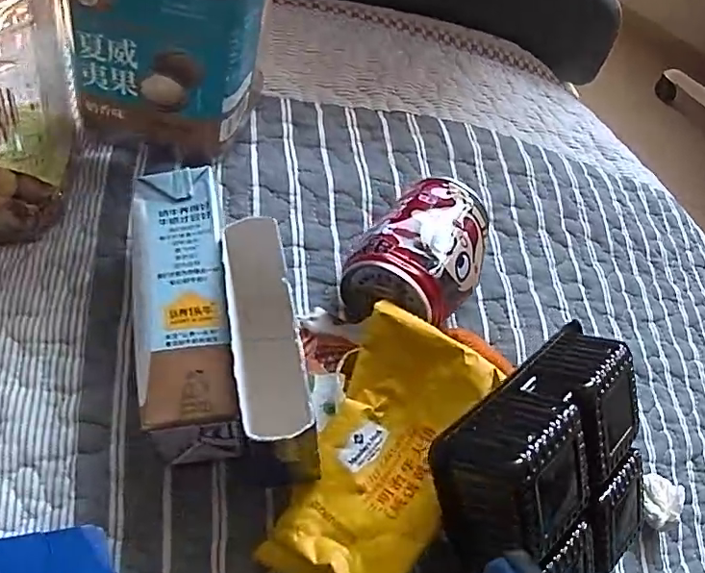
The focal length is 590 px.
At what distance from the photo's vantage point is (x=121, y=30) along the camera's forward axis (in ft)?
0.816

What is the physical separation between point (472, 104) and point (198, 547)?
1.188ft

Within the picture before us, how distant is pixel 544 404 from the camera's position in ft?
0.683

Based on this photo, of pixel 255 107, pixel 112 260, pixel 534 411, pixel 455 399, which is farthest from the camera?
pixel 255 107

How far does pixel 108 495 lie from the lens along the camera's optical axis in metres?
0.212

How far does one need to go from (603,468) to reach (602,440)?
1.2 cm

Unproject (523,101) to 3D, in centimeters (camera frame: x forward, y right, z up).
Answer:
(46.9, 14.8, 15.8)

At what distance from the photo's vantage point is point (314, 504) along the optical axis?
8.72 inches

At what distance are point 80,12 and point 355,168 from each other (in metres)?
0.179

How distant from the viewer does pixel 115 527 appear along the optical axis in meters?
0.207

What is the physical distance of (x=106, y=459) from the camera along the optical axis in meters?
0.220

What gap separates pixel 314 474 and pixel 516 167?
0.278 metres

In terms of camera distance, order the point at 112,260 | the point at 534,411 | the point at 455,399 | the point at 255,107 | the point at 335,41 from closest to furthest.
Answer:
the point at 534,411 < the point at 455,399 < the point at 112,260 < the point at 255,107 < the point at 335,41

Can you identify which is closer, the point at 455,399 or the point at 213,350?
the point at 213,350

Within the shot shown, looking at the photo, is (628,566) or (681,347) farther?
(681,347)

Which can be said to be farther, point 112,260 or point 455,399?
point 112,260

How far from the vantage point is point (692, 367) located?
378 mm

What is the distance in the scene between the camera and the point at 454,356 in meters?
0.234

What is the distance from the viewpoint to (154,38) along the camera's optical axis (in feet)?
0.827

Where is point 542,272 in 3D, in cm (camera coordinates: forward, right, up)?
(36.8, 12.3, 1.2)

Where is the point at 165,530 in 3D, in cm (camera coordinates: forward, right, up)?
(21.3, -7.3, -9.7)

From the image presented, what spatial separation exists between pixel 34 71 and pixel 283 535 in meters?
0.217

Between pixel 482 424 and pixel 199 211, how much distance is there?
14.1 centimetres
